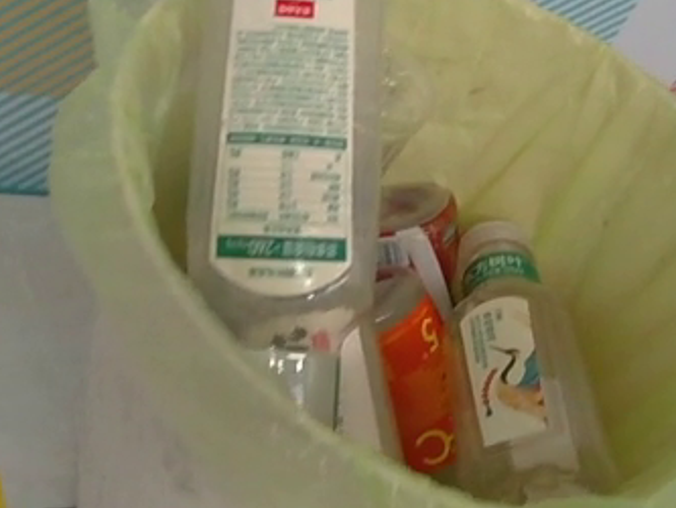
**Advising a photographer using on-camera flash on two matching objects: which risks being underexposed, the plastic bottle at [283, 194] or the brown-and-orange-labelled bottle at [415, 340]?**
the brown-and-orange-labelled bottle

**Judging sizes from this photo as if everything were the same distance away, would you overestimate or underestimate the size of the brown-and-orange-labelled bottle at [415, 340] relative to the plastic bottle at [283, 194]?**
underestimate

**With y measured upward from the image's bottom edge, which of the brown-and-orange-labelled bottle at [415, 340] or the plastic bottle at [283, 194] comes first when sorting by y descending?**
the plastic bottle

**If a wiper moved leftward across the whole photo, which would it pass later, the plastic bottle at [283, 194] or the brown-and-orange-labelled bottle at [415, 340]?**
the plastic bottle

